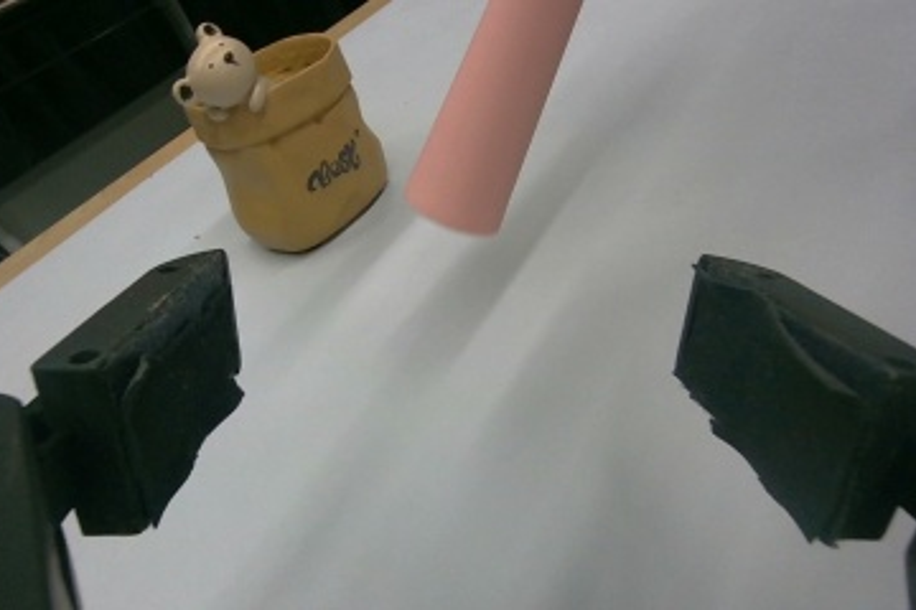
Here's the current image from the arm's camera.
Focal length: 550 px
* **the tan bear cup_width:** 73mm
* **the tan bear cup seen at (x=288, y=141) distance from the handle seen at (x=492, y=115):** 117mm
* **camera-to-tan bear cup distance:** 242mm
